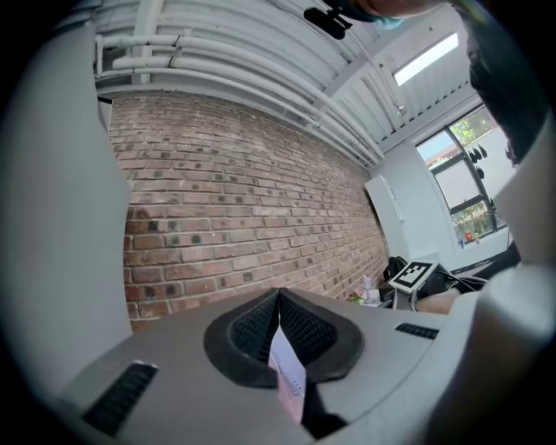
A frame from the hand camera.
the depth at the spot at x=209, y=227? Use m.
about 0.493 metres
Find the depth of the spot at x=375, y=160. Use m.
about 2.089 metres
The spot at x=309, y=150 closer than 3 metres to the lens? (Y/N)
Y
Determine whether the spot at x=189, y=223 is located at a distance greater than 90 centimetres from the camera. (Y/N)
N
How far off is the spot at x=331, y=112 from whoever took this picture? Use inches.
about 53.4 inches
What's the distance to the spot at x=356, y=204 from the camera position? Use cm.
about 135.3 centimetres
